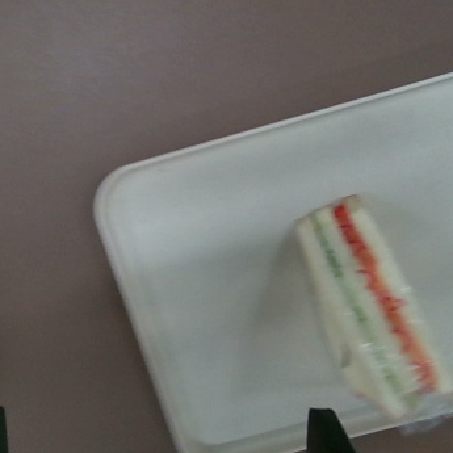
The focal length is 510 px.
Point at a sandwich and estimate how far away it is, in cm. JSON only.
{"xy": [378, 310], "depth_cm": 32.3}
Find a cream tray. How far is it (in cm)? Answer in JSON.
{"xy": [209, 258], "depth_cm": 37.9}
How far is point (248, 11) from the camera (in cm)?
32.9
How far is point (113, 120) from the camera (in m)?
0.348
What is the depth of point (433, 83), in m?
0.344
